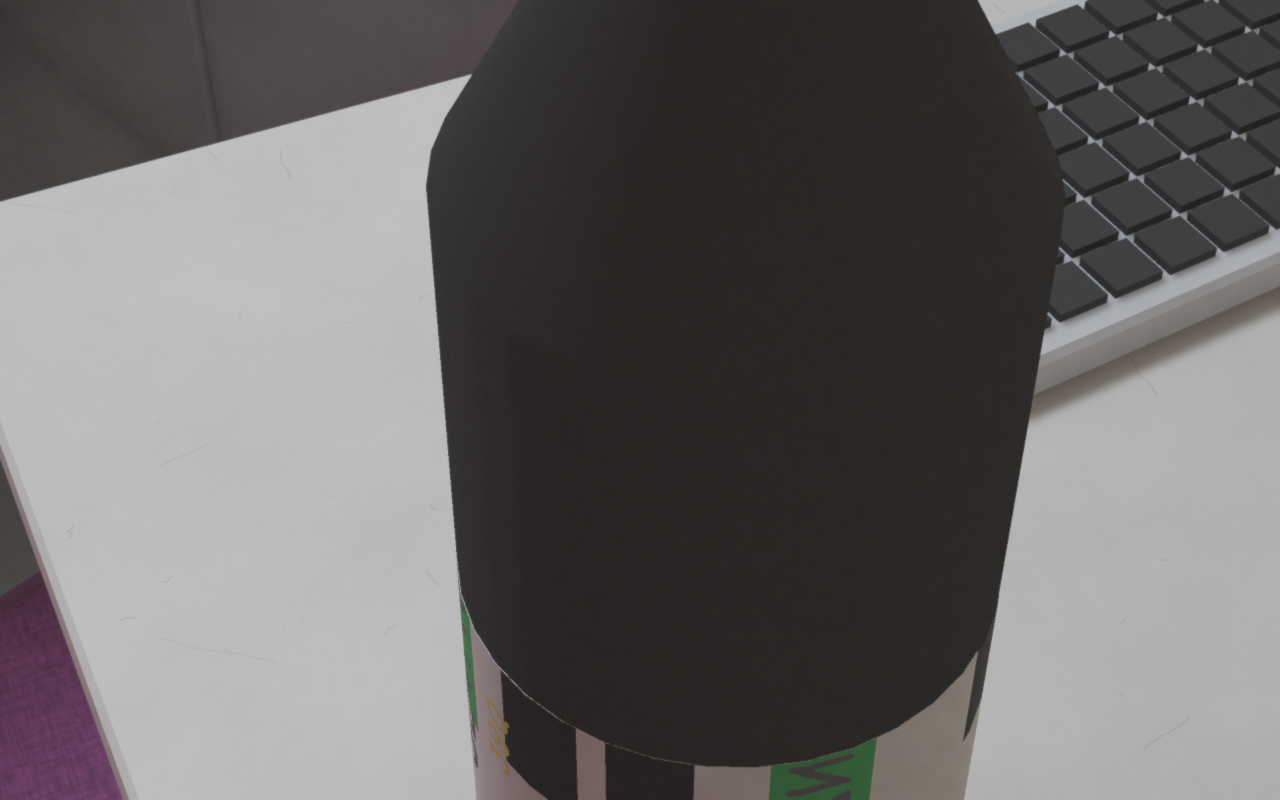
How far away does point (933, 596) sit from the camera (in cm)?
32.9

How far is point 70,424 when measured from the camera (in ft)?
1.996

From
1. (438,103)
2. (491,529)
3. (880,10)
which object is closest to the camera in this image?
(880,10)

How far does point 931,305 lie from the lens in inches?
11.37

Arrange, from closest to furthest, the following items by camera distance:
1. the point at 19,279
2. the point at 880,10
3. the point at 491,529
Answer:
the point at 880,10 < the point at 491,529 < the point at 19,279

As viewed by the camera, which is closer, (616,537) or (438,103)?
(616,537)

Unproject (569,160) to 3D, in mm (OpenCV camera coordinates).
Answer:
(-9, -30, 286)

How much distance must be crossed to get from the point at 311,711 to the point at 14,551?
116.5 centimetres

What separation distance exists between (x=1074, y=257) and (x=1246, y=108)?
0.284ft

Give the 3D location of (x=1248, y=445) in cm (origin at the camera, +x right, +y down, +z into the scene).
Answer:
(16.0, 1.2, 60.4)

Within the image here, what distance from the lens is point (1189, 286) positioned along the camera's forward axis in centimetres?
62.7

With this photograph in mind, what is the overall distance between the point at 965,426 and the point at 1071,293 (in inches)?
12.78

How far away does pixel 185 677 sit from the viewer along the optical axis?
54.8 cm

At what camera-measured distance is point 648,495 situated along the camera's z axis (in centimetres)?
30.2

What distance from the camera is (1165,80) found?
2.255ft

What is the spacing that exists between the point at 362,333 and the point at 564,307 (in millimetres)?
350

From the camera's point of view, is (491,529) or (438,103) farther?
(438,103)

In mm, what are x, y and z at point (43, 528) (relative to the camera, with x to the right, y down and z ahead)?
(-151, 33, 582)

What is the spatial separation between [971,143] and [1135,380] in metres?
0.345

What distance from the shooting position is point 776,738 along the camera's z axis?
1.105 feet

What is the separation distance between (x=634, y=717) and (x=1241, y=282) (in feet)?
1.143

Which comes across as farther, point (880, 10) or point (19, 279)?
point (19, 279)

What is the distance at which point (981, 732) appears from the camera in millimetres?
537
